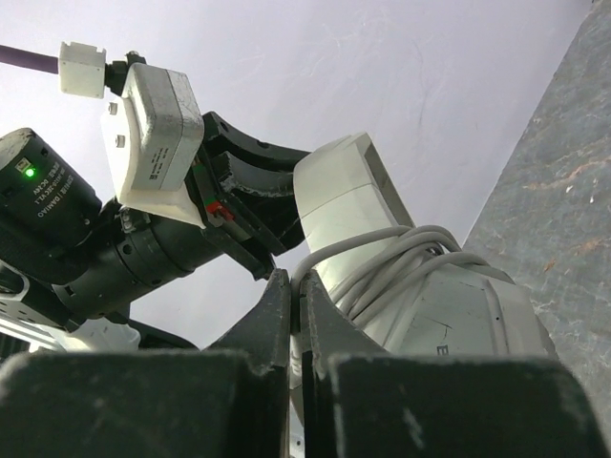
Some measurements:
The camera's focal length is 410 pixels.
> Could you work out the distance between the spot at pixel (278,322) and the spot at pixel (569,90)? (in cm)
65.2
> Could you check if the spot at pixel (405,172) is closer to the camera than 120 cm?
Yes.
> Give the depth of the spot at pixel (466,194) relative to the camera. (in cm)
77.4
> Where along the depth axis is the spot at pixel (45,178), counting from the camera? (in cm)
21.5
